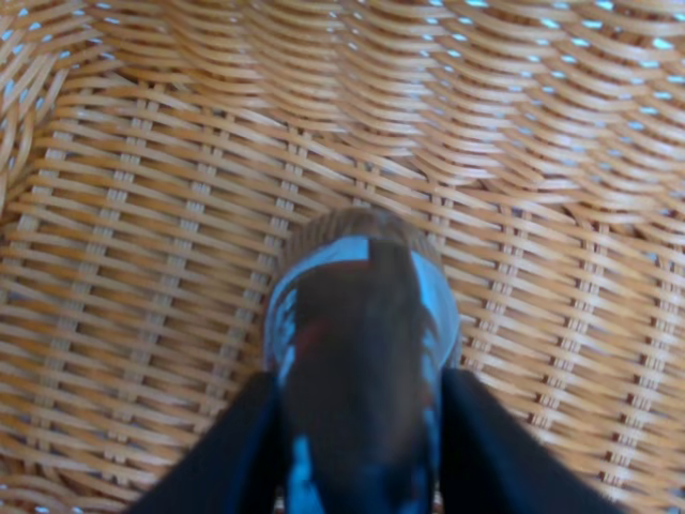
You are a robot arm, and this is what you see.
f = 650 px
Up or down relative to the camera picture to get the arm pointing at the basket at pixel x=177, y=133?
up

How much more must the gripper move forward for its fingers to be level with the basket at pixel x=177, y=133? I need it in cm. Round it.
9

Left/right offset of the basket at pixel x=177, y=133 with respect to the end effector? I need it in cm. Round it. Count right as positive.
-5

